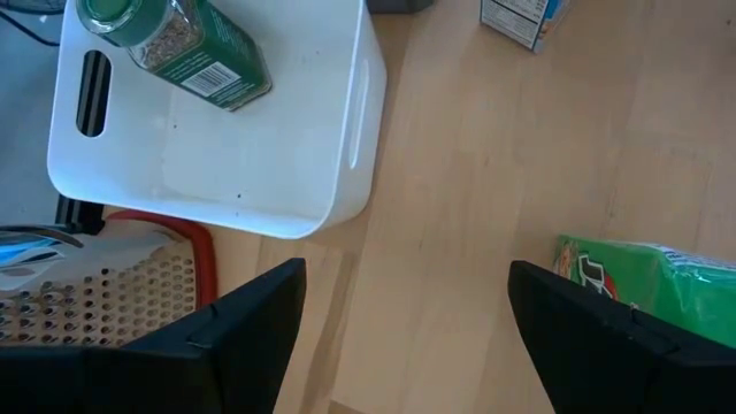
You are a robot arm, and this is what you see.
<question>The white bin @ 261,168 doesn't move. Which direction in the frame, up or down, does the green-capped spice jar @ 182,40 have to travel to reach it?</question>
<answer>down</answer>
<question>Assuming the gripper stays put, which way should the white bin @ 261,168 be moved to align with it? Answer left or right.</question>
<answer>right</answer>
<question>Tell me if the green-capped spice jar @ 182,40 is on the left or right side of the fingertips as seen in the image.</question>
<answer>left</answer>
